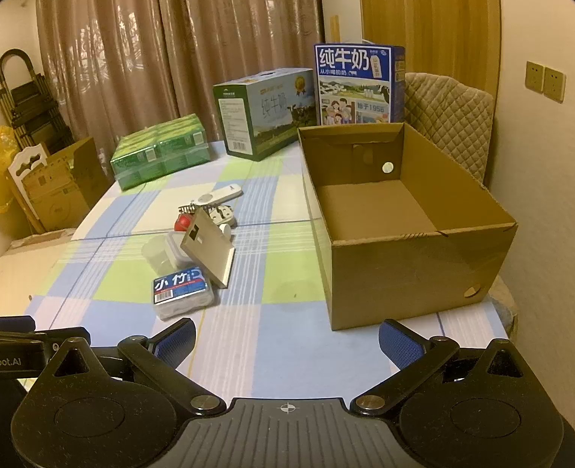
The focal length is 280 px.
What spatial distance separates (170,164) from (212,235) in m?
0.387

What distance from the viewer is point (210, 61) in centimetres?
135.3

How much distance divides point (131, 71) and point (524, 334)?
2.290m

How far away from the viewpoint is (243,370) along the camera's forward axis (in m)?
0.278

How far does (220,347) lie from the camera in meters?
0.305

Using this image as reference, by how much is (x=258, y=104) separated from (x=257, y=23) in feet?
3.414

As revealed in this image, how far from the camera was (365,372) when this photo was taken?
0.262m

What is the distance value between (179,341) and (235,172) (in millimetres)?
597

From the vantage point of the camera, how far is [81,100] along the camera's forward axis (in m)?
1.379

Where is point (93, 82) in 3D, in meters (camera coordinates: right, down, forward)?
(-1.252, -1.016, 1.317)

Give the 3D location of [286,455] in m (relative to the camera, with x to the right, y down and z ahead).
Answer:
(0.000, 0.040, 0.039)

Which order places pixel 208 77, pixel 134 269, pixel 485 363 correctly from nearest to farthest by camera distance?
1. pixel 485 363
2. pixel 134 269
3. pixel 208 77

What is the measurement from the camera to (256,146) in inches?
26.31

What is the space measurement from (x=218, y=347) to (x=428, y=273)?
0.807 feet

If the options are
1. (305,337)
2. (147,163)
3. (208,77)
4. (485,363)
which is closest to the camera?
(485,363)

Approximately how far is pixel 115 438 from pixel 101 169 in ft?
5.171

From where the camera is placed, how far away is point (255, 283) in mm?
381

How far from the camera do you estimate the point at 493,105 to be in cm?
68.3

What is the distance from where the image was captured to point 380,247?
0.761ft

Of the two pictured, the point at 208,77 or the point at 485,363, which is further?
the point at 208,77

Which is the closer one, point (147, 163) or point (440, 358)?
point (440, 358)

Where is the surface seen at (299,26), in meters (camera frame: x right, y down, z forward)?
(0.066, -1.162, 1.268)

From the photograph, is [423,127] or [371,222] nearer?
[371,222]
